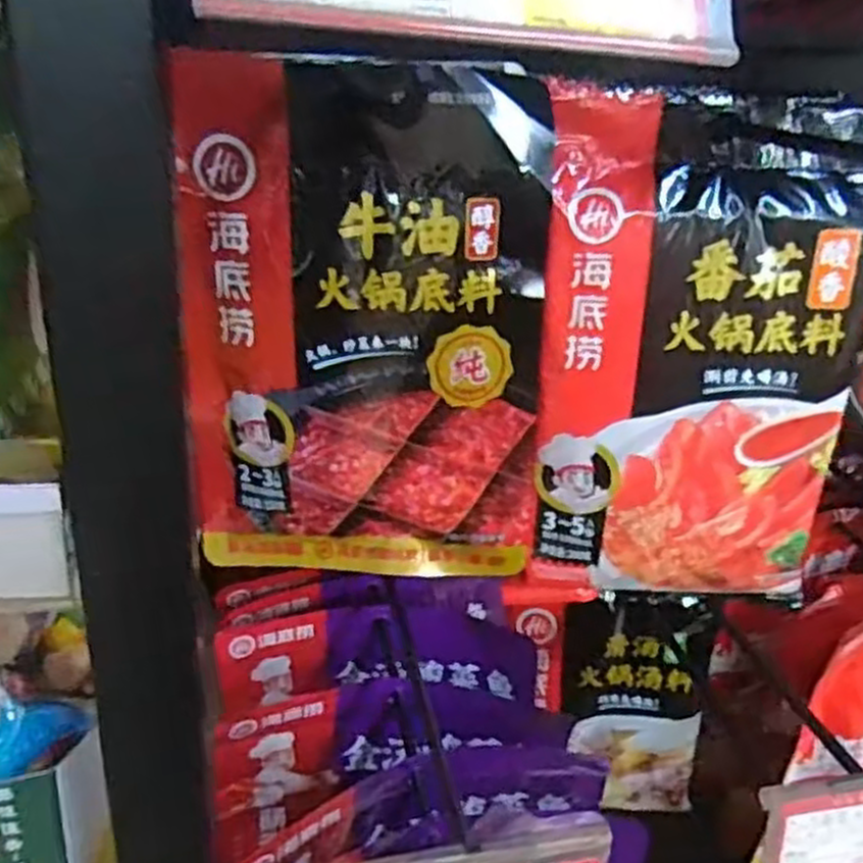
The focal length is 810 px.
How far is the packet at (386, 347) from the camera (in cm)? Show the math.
Edges: (360, 62), (360, 573)
True size ≈ 22.3 cm
Size in the image = 573 − 62 = 511 px
Depth = focal length × true size ÷ size in the image = 810 × 22.3 ÷ 511 = 35.3 cm
